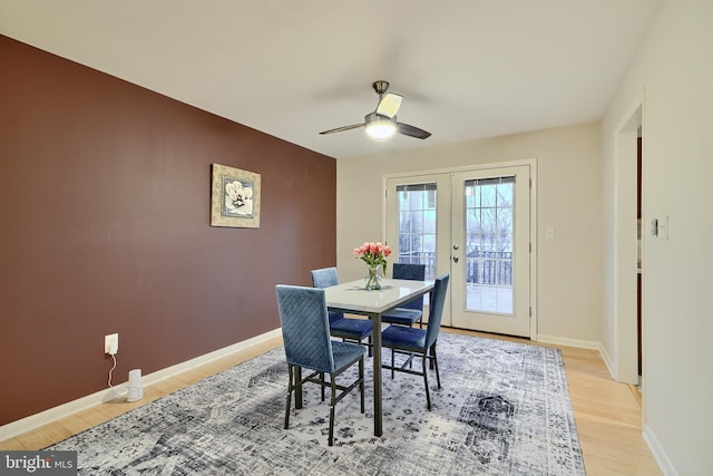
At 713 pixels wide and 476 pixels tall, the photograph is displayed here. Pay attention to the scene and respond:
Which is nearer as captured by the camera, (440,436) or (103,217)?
(440,436)

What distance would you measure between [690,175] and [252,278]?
11.6 ft

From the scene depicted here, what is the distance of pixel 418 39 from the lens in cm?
205

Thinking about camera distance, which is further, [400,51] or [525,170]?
[525,170]

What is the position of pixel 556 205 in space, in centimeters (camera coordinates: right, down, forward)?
(221, -36, 369)

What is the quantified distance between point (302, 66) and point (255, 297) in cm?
246

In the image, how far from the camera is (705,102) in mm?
1301

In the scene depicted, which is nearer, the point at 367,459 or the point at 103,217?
the point at 367,459

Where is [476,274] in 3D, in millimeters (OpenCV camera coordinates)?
(1489, 457, 4148)

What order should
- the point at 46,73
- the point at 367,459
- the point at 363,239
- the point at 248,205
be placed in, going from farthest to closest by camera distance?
the point at 363,239 > the point at 248,205 > the point at 46,73 > the point at 367,459

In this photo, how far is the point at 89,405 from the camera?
2369 millimetres

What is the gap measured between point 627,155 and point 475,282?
2.03 m

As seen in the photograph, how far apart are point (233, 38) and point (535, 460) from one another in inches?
117

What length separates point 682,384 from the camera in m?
1.50

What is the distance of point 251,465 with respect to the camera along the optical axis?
1.76 metres

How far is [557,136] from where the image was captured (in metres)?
3.68

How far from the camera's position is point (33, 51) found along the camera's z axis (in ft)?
6.94

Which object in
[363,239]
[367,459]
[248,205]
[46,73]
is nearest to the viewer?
[367,459]

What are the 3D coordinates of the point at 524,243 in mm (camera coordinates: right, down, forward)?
(1942, 65, 3863)

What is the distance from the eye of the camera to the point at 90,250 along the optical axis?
94.0 inches

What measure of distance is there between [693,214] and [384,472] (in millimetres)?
1832

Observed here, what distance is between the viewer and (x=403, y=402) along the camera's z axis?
240 centimetres

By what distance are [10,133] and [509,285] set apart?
4.54 meters
